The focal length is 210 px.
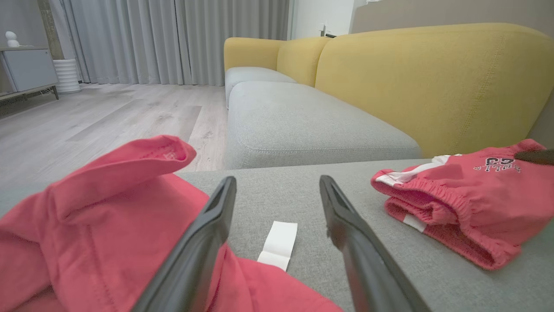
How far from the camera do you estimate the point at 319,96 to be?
39.96 inches

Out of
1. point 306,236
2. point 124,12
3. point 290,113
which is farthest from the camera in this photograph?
point 124,12

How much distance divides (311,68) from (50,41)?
274.0 cm

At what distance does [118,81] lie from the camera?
9.909ft

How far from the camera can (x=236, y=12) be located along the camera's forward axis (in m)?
3.03

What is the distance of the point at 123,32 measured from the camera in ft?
9.20

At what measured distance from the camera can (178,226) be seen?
13.9cm

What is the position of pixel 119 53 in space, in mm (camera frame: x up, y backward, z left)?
(1407, -2887, 2149)

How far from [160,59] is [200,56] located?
1.801 feet

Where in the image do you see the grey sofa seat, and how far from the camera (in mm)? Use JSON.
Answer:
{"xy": [433, 287], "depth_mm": 159}

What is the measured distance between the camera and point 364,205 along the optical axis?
25.2 centimetres

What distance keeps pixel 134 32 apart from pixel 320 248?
3718mm

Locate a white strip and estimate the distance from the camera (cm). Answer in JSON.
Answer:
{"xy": [278, 245], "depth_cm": 18.5}

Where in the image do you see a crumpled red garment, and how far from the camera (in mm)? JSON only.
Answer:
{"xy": [98, 225], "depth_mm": 114}

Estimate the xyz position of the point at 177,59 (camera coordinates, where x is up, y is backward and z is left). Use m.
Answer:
(1.391, -3.091, 1.436)

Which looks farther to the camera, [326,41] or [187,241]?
[326,41]

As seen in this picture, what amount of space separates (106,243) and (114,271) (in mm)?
17

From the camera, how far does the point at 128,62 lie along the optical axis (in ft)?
9.69

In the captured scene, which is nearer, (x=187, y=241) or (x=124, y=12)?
(x=187, y=241)

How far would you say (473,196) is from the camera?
18.8cm
